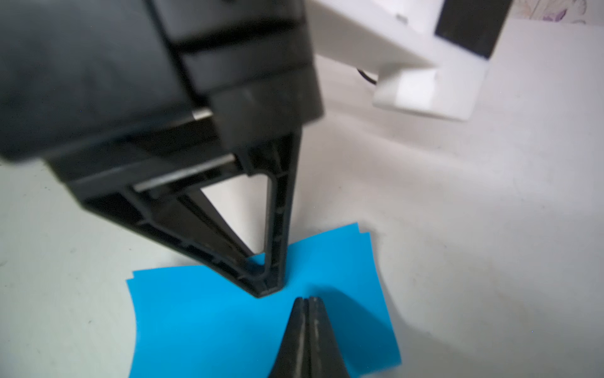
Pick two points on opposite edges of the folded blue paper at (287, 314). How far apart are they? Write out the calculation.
Physical span ~ 12.2 cm
Endpoints: (135, 348), (383, 294)
Span in pixels = sqrt((383 - 135)**2 + (348 - 294)**2) = 254 px
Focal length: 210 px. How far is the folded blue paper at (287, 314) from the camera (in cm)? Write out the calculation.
Depth = focal length * physical span / span in pixels = 210 * 12.2 / 254 = 10.1 cm
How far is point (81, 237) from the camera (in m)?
0.139
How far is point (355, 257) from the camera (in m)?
0.113
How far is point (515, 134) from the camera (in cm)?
14.9
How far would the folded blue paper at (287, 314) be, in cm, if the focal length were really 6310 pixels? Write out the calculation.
Depth = focal length * physical span / span in pixels = 6310 * 12.2 / 254 = 303.1 cm
